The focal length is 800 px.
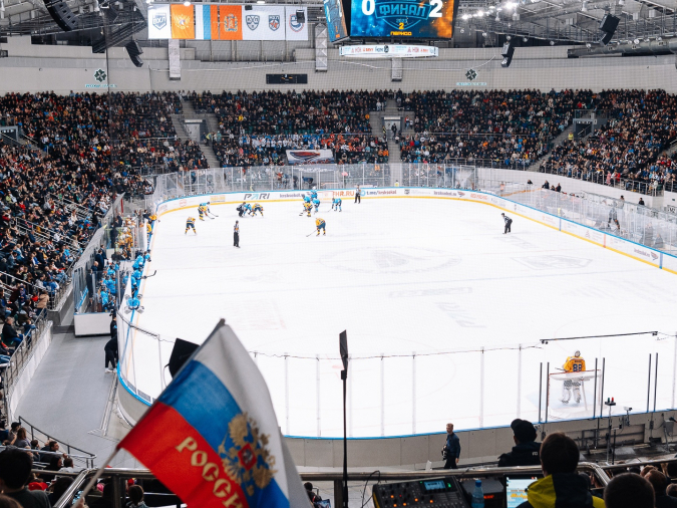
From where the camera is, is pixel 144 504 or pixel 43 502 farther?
pixel 144 504

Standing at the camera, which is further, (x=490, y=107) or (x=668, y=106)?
(x=490, y=107)

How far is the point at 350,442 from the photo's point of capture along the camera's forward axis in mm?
12490

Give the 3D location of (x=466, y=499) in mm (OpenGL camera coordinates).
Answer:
(628, -1196, -3859)

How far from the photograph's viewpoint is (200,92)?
5263 centimetres

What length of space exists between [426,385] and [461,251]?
46.7 feet

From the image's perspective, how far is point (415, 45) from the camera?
81.7ft

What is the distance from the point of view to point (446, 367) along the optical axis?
14769 mm

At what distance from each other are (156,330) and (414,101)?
3808 centimetres

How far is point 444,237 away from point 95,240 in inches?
511

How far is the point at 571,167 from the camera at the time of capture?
42351 millimetres

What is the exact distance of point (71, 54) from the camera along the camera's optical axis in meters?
49.1

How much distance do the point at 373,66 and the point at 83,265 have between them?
1436 inches

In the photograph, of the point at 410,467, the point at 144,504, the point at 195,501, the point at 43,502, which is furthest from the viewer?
the point at 410,467

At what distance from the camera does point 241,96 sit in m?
52.4

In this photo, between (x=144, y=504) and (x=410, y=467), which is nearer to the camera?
(x=144, y=504)

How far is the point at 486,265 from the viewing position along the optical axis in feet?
84.7

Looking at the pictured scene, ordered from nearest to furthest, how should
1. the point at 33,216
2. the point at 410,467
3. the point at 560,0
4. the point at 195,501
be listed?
the point at 195,501
the point at 410,467
the point at 33,216
the point at 560,0

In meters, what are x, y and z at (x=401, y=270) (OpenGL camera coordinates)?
(2.02, -0.52, -25.15)

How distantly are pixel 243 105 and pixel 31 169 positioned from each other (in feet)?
69.3

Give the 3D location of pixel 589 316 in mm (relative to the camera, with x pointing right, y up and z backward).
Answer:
(6292, -1572, -19630)

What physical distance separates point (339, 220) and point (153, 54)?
22932mm

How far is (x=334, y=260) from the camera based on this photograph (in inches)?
1058
